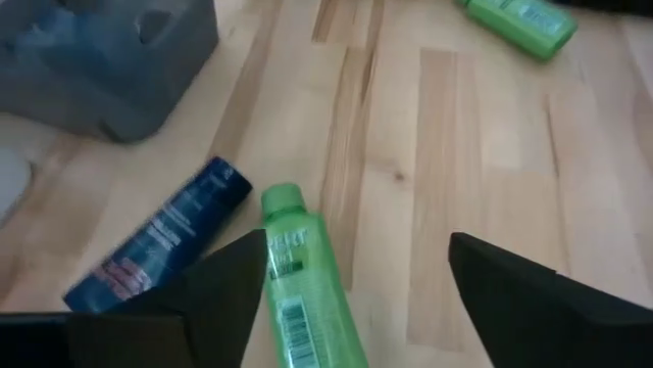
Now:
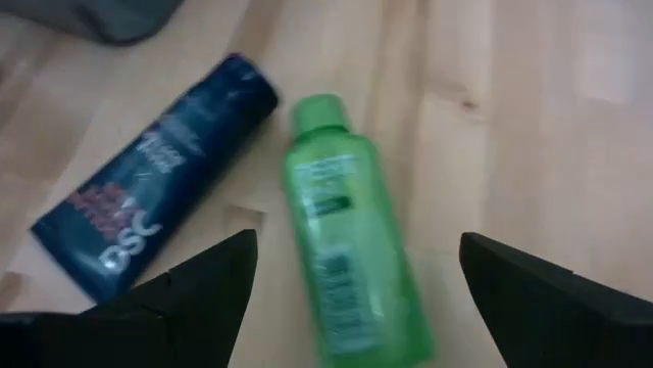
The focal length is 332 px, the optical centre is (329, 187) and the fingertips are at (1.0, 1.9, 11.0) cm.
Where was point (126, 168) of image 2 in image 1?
[139, 247]
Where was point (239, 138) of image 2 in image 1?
[222, 219]
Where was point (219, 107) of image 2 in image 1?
[206, 200]
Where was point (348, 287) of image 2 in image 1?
[302, 328]
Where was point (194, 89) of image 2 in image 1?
[188, 187]
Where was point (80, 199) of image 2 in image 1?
[104, 273]
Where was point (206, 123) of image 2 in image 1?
[196, 211]
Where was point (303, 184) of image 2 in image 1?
[270, 252]
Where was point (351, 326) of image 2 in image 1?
[304, 356]
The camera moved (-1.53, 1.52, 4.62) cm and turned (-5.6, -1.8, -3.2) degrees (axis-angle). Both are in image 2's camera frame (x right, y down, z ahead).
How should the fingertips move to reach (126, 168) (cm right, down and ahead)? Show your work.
Match in image 1: (139, 247)
Lens distortion: small
Without the rotation = (139, 247) rotated by (5.6, 1.8, 3.2) degrees = (153, 203)
Disparity in y = 203 - 168 = 35 px
Pixels from centre = 203 - 187 = 16 px
Depth = (focal length * move down - pixels from centre * move ahead) / disparity = (332 * 1.52 - 16 * 4.62) / 35 = (504.64 - 73.92) / 35 = 430.72 / 35 = 12.3 cm
Right of the camera = (x - centre x) * depth / focal length = (126 - 329) * 12.3 / 332 = -7.5 cm
Down from the camera = (y - centre y) * depth / focal length = (168 - 187) * 12.3 / 332 = -0.7 cm
From the fingertips = (right, down, depth) - fingertips = (-7.5, -0.7, 12.3) - (1.0, 1.9, 11.0) = (-8.5, -2.6, 1.3) cm
Between the fingers? no
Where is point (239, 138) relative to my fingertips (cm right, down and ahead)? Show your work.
Match in image 1: (222, 219)
Lens distortion: small
Without the rotation = (222, 219) rotated by (5.6, 1.8, 3.2) degrees = (233, 181)
Disparity in y = 181 - 138 = 43 px
Pixels from centre = 181 - 187 = -6 px
Depth = (focal length * move down - pixels from centre * move ahead) / disparity = (332 * 1.52 - (-6) * 4.62) / 43 = (504.64 - (-27.72)) / 43 = 532.36 / 43 = 12.4 cm
Right of the camera = (x - centre x) * depth / focal length = (239 - 329) * 12.4 / 332 = -3.4 cm
Down from the camera = (y - centre y) * depth / focal length = (138 - 187) * 12.4 / 332 = -1.8 cm
From the fingertips = (right, down, depth) - fingertips = (-3.4, -1.8, 12.4) - (1.0, 1.9, 11.0) = (-4.4, -3.7, 1.4) cm
Between the fingers? no
